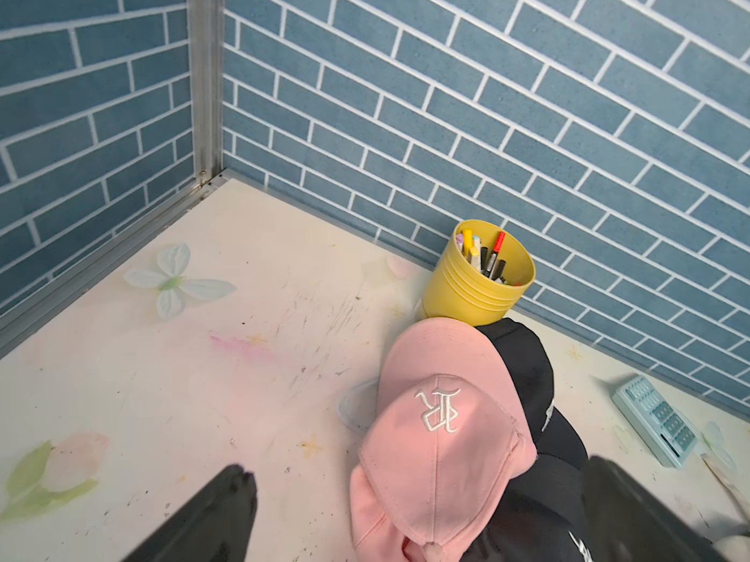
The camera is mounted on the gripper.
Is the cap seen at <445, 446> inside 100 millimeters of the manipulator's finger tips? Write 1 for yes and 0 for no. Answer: 0
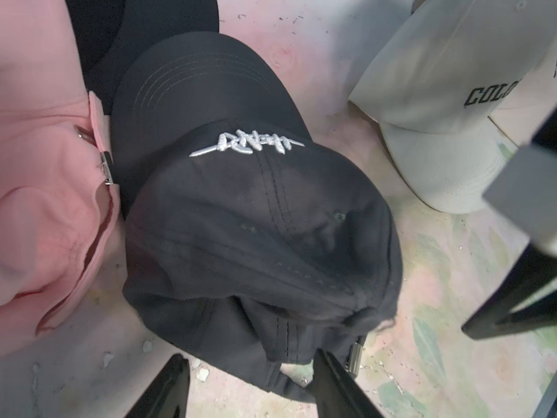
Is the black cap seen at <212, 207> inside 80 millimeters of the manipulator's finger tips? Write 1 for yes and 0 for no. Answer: 1
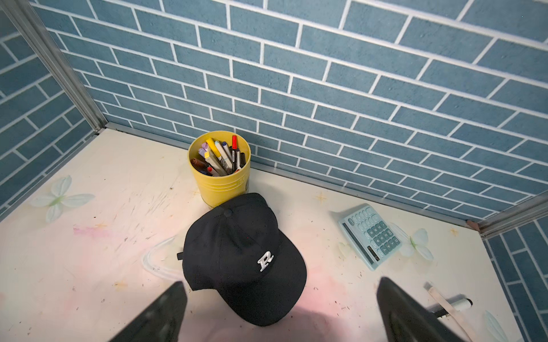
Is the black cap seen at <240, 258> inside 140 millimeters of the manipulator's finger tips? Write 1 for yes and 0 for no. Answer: 0
